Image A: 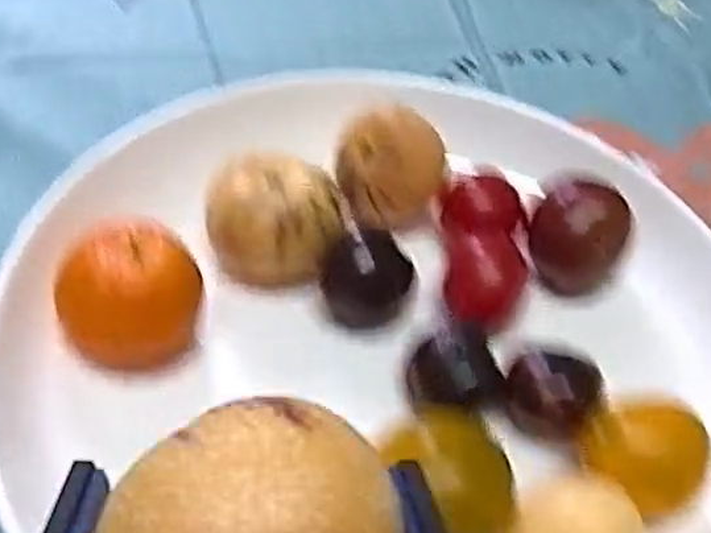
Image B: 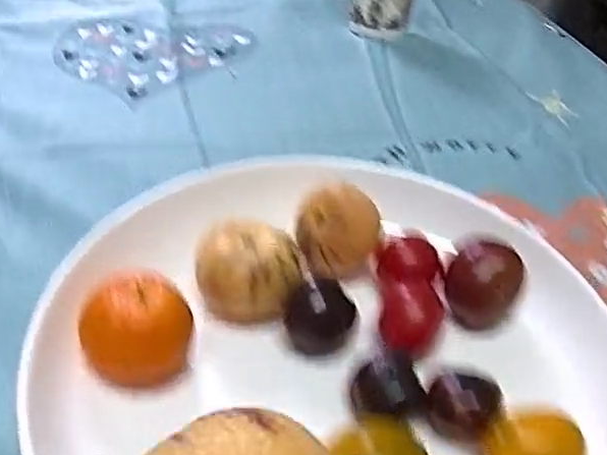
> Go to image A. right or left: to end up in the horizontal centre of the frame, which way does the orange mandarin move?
right
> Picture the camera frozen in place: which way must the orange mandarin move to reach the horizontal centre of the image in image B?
right
